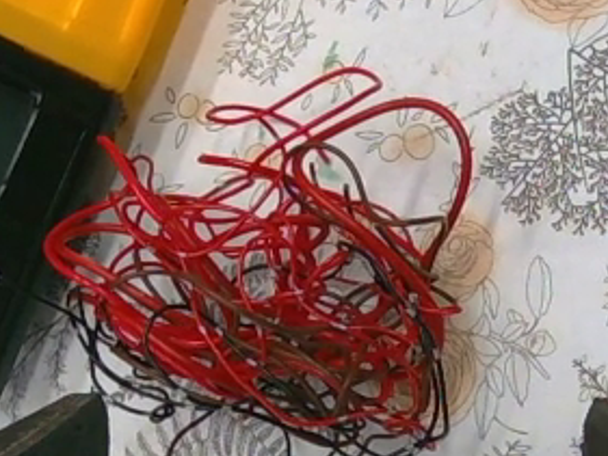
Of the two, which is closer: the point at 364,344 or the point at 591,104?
the point at 364,344

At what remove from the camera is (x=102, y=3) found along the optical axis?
302mm

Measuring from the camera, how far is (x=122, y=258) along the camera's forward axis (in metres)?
0.299

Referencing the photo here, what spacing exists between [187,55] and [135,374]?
12.5cm

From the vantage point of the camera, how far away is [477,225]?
29.0 centimetres

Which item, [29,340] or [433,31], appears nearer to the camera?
[433,31]

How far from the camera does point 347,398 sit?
0.795 feet

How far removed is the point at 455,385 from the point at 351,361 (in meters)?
0.052

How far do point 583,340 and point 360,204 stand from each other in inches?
3.46

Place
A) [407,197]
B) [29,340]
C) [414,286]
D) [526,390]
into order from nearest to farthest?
[414,286], [526,390], [407,197], [29,340]

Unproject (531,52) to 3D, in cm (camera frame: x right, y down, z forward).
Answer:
(7.8, -6.0, 29.4)

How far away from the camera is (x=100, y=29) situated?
303 millimetres

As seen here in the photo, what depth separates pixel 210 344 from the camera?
0.243m

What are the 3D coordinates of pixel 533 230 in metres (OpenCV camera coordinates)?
(0.077, 0.001, 0.284)

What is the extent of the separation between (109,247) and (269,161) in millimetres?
73

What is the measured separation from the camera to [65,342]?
33.5cm

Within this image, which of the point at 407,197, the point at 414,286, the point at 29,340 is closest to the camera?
the point at 414,286

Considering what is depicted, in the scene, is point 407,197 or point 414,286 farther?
point 407,197

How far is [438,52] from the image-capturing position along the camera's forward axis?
0.999 ft

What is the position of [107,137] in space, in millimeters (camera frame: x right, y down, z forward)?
(-70, -32, 312)

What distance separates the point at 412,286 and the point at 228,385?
63 mm

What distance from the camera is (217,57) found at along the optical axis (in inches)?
13.09

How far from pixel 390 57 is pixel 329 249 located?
0.073 meters
